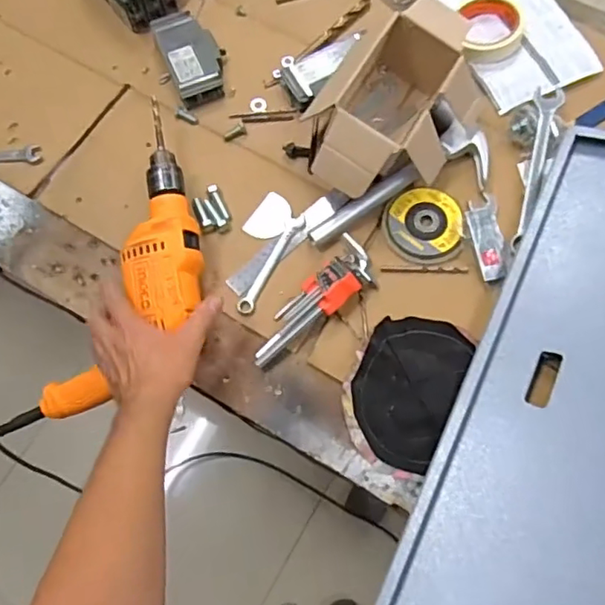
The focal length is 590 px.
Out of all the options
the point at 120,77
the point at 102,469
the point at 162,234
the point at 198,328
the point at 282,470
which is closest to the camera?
the point at 102,469

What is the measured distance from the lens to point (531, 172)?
698 mm

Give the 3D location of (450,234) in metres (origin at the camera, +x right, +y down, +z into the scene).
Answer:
(0.169, -0.078, 0.676)

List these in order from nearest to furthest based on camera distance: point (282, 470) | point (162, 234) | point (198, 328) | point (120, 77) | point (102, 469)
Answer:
1. point (102, 469)
2. point (198, 328)
3. point (162, 234)
4. point (120, 77)
5. point (282, 470)

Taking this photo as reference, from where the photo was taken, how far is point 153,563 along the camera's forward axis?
1.315ft

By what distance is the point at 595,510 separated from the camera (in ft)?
1.89

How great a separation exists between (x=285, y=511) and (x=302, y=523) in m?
0.04

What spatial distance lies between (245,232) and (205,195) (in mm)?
68

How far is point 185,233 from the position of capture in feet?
2.08

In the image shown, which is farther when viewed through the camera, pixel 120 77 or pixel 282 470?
pixel 282 470

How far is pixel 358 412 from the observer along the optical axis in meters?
0.63

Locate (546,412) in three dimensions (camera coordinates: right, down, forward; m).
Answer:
(0.247, 0.111, 0.598)

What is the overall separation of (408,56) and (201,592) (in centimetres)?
101.4

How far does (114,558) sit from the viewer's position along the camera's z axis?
1.231 feet

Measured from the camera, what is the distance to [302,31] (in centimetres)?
78.4

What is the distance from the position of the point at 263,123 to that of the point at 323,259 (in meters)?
0.20

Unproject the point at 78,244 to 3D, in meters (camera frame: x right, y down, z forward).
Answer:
(-0.260, -0.067, 0.687)

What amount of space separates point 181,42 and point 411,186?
1.155 ft

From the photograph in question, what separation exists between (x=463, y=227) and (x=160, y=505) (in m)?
0.44

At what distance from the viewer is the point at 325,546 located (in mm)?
1201

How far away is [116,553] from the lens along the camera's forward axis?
1.243ft

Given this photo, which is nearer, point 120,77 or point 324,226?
point 324,226

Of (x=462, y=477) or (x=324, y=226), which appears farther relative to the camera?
(x=324, y=226)
